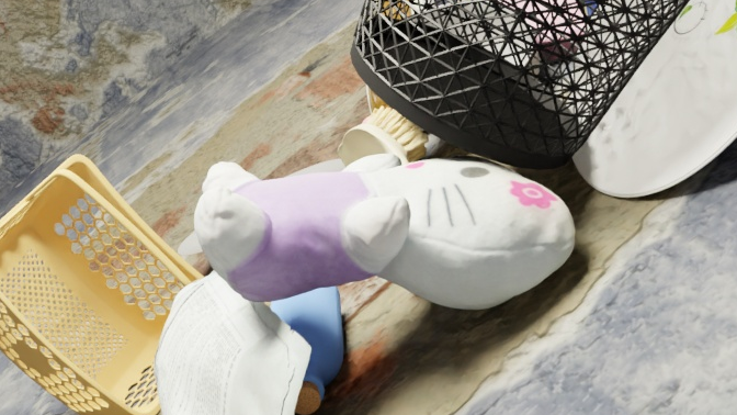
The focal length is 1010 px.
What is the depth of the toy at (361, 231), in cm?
58.3
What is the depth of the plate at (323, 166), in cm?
93.5
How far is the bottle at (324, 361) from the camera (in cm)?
64.1
